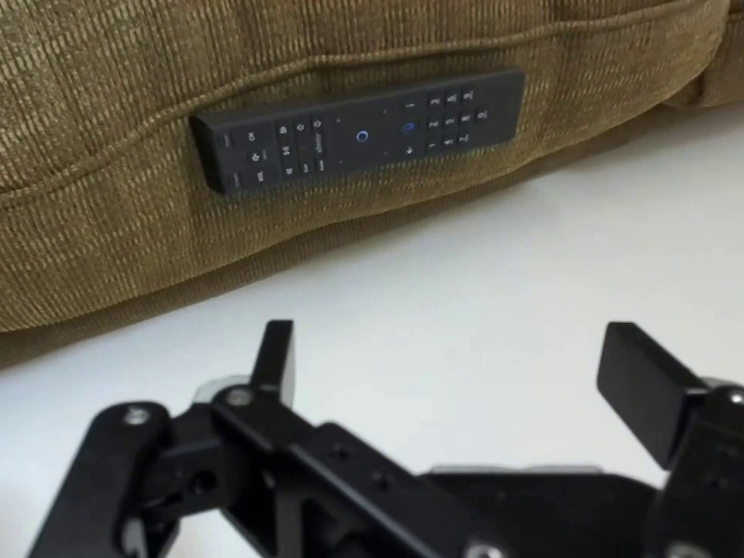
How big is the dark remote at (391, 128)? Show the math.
True size ~ 18.5 cm
Opposite edges: (200, 156), (520, 110)
Size in pixels = sqrt((520 - 200)**2 + (156 - 110)**2) = 323 px
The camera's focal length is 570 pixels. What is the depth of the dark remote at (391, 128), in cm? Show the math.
Distance from the camera = focal length * true size / size in pixels = 570 * 18.5 / 323 = 32.6 cm
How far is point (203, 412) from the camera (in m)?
0.116
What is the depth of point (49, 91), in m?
0.264
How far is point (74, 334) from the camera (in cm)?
40.6
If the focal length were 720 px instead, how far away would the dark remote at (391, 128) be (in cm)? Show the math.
Distance from the camera = focal length * true size / size in pixels = 720 * 18.5 / 323 = 41.2 cm
